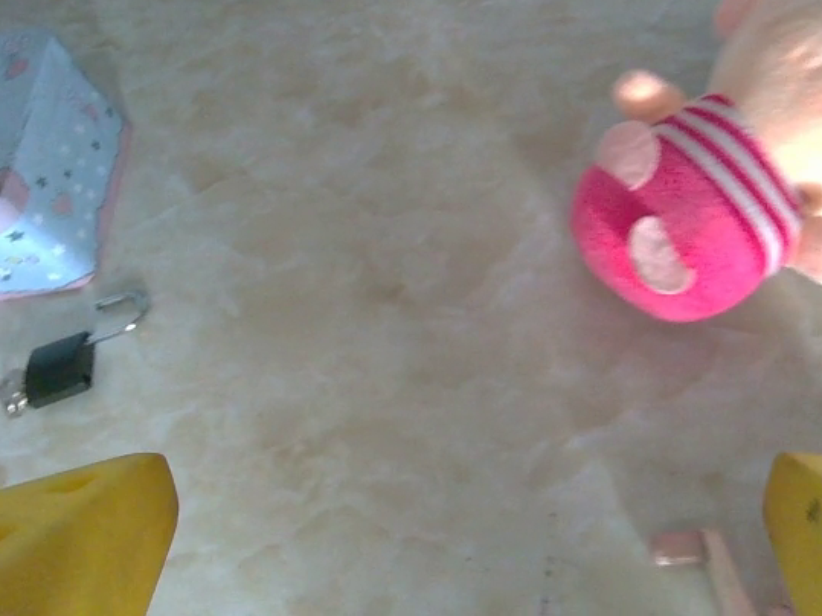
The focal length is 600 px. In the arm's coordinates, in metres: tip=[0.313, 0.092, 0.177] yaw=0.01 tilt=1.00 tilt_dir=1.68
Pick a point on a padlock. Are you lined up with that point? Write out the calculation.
Padlock: at (63, 366)
Where the gripper would land if lowered straight down: (529, 562)
Offset right in the image ~ -0.224 m
Offset up in the image ~ 0.086 m
Image right, in the arm's axes = (cos(yaw), sin(yaw)) = (cos(0.01), sin(0.01)) = (1.000, 0.010)
Image up, in the arm's axes = (-sin(yaw), cos(yaw)) = (-0.010, 1.000)
Move = offset right * image right + offset up * image up = -0.224 * (1.000, 0.010) + 0.086 * (-0.010, 1.000) = (-0.225, 0.084) m
New position = tip + move = (0.313, 0.092) + (-0.225, 0.084) = (0.088, 0.176) m
Distance to move = sqrt((-0.225)**2 + 0.084**2) = 0.240 m
Lined up (within 0.02 m)? 0.240 >= 0.02, so no
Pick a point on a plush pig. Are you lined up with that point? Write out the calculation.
Plush pig: at (741, 177)
Where the gripper would land if lowered straight down: (529, 562)
Offset right in the image ~ 0.093 m
Offset up in the image ~ 0.128 m
Image right, in the arm's axes = (cos(yaw), sin(yaw)) = (cos(0.01), sin(0.01)) = (1.000, 0.010)
Image up, in the arm's axes = (-sin(yaw), cos(yaw)) = (-0.010, 1.000)
Move = offset right * image right + offset up * image up = 0.093 * (1.000, 0.010) + 0.128 * (-0.010, 1.000) = (0.092, 0.129) m
New position = tip + move = (0.313, 0.092) + (0.092, 0.129) = (0.405, 0.221) m
Distance to move = sqrt(0.092**2 + 0.129**2) = 0.158 m
Lined up (within 0.02 m)? 0.158 >= 0.02, so no
